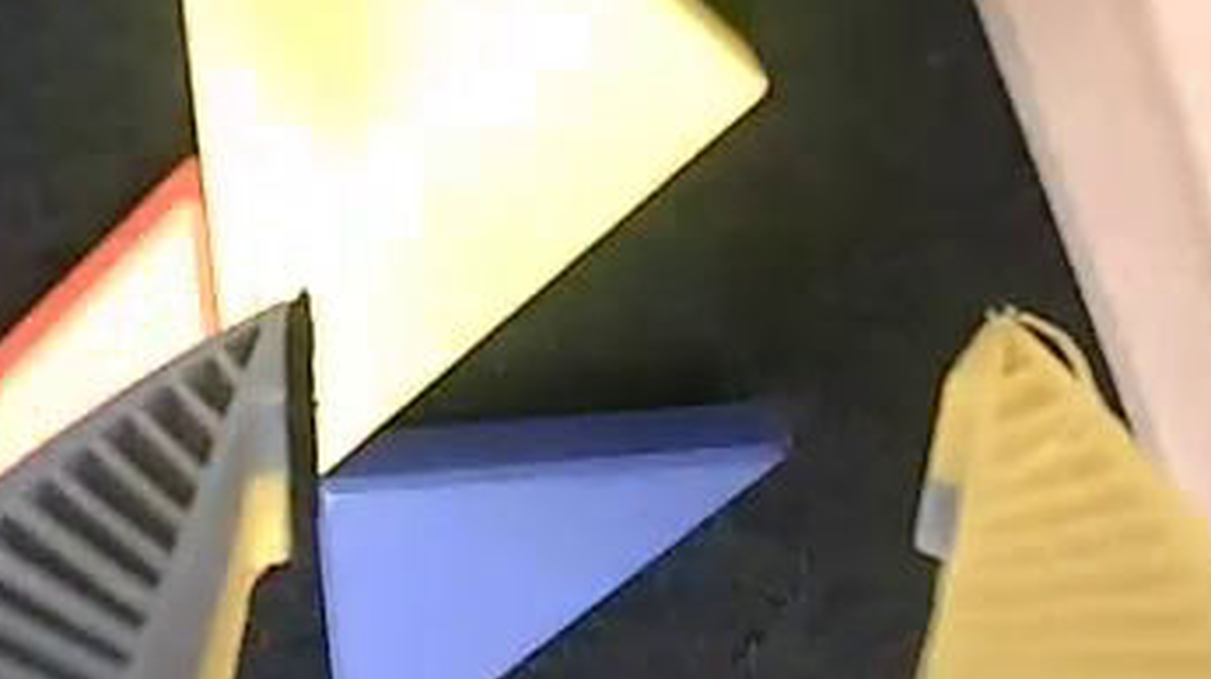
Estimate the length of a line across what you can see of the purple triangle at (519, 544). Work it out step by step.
Physical size ≈ 2.5 cm
Edge pixels: (430, 429), (575, 617)
Size in pixels = √((575 - 430)² + (617 - 429)²) = 237 px
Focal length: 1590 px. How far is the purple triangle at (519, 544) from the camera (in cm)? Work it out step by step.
Depth = focal length × physical size / size in pixels = 1590 × 2.5 / 237 = 16.8 cm
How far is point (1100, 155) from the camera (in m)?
0.14
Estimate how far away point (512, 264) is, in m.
0.14
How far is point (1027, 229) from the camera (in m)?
0.15
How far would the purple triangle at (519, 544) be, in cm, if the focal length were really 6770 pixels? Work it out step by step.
Depth = focal length × physical size / size in pixels = 6770 × 2.5 / 237 = 71.4 cm
